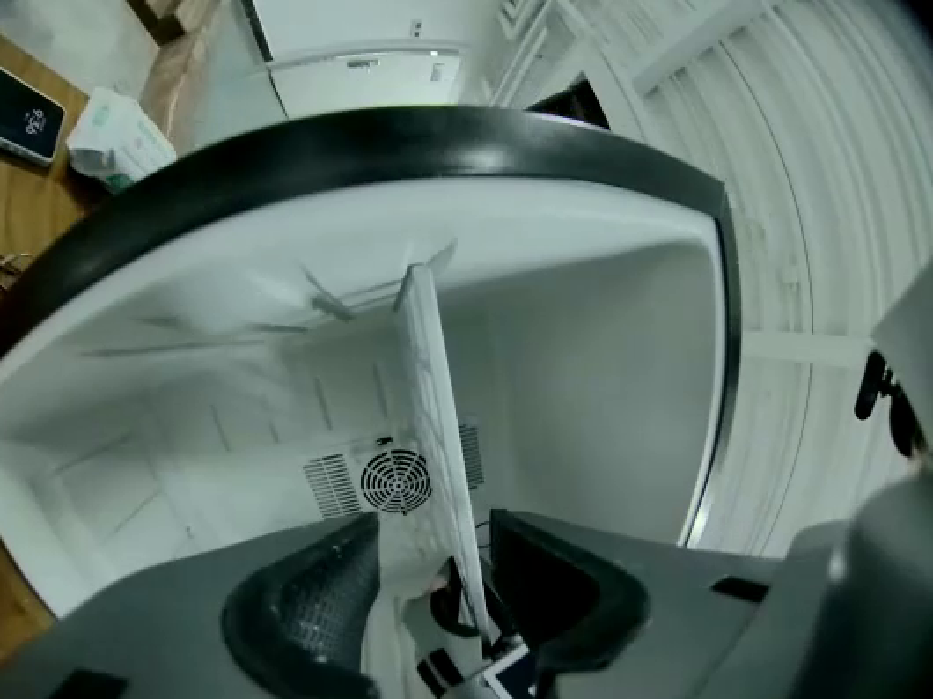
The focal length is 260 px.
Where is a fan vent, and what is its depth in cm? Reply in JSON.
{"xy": [396, 478], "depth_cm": 28.3}
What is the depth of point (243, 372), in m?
0.234
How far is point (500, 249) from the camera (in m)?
0.095
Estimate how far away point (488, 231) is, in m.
0.075
